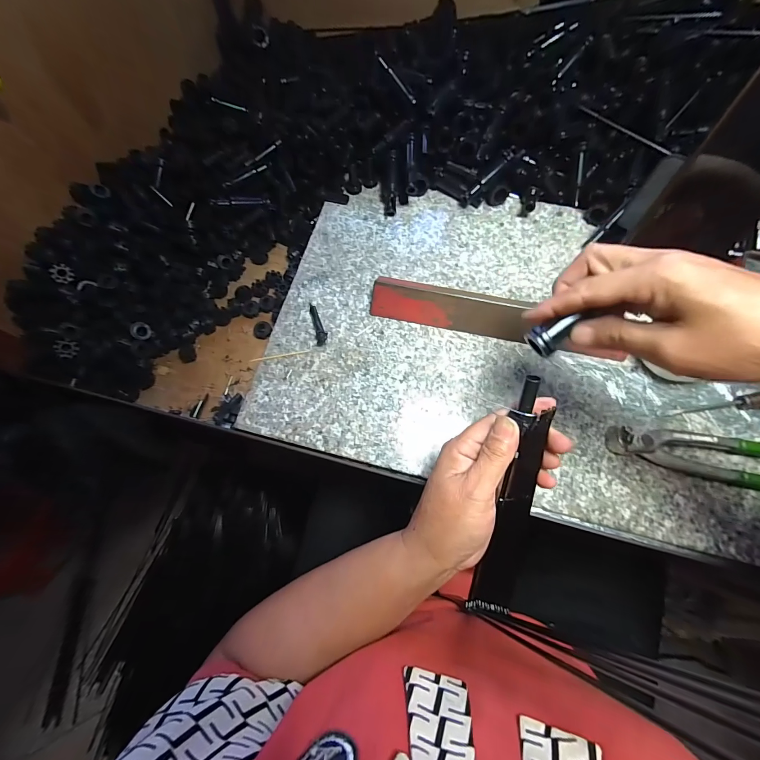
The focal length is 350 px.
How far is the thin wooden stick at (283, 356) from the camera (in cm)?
35.6
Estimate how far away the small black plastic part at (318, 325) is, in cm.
36.5
